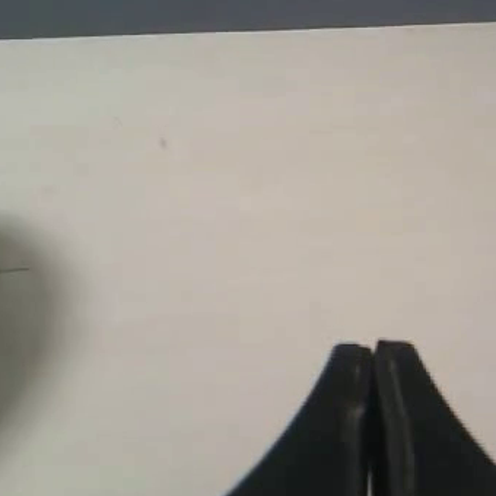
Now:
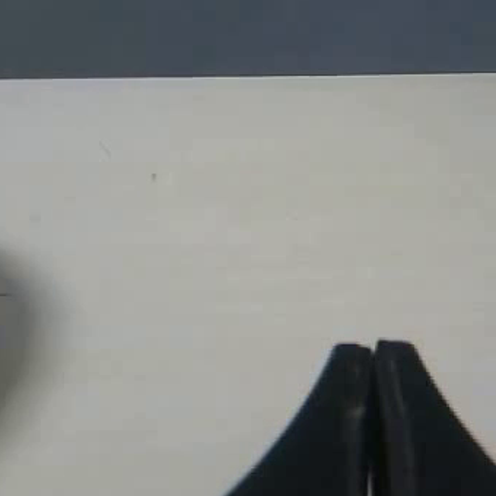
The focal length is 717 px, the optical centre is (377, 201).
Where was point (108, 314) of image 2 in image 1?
[125, 288]
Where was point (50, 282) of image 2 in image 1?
[66, 256]
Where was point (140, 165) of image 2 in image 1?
[148, 131]
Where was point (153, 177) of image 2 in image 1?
[162, 143]
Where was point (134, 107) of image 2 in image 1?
[139, 68]
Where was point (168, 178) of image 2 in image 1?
[177, 145]
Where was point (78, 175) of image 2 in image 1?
[87, 143]
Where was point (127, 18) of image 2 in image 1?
out of view
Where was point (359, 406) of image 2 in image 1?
on the gripper
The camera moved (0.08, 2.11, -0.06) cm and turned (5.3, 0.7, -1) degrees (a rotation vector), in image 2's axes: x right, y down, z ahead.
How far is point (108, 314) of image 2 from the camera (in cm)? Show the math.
In image 1: (125, 288)
Lens distortion: small
Corrected for the turn = (125, 288) rotated by (-5.3, -0.7, 1) degrees = (109, 352)
Parallax in y = 352 - 314 = 38 px
Pixels from centre = 352 - 201 = 151 px
Depth = (focal length * move down - pixels from centre * move ahead) / parallax = (717 * 2.11 - 151 * (-0.06)) / 38 = (1512.87 - (-9.06)) / 38 = 1521.93 / 38 = 40.1 cm
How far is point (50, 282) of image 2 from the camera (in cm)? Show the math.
In image 1: (66, 256)
Lens distortion: small
Corrected for the turn = (66, 256) rotated by (-5.3, -0.7, 1) degrees = (50, 318)
Parallax in y = 318 - 282 = 36 px
Pixels from centre = 318 - 201 = 117 px
Depth = (focal length * move down - pixels from centre * move ahead) / parallax = (717 * 2.11 - 117 * (-0.06)) / 36 = (1512.87 - (-7.02)) / 36 = 1519.89 / 36 = 42.2 cm
